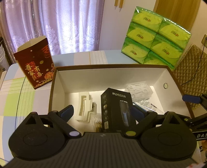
(1) At what distance from the camera does the spot at pixel (50, 47) appear? (Unit: inches) No need to be exact.
Solution: 44 inches
(2) depth from camera for the white moulded plastic insert at pixel (83, 108)
(Unit: inches) No need to be exact.
Solution: 10 inches
(3) The spot at pixel (184, 84) and the white moulded plastic insert at pixel (83, 108): distance? (Unit: inches) No need to be exact.
Solution: 33 inches
(4) Measure the spot at pixel (135, 26) to the spot at pixel (50, 47), straight line. (Unit: inches) No need to be exact.
Solution: 46 inches
